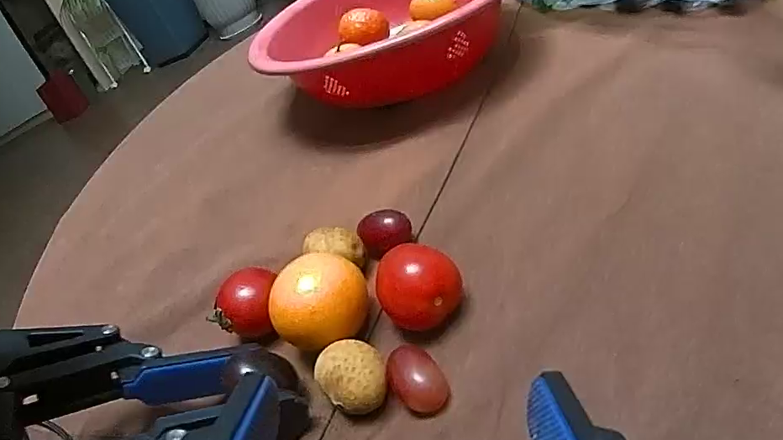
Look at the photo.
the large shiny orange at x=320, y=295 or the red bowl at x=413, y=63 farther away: the red bowl
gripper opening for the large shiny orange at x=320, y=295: 3.8 cm
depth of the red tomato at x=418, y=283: 18.1 cm
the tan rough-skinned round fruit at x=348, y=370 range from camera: 17.1 cm
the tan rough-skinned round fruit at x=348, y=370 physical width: 2.4 cm
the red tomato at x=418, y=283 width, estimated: 3.0 cm
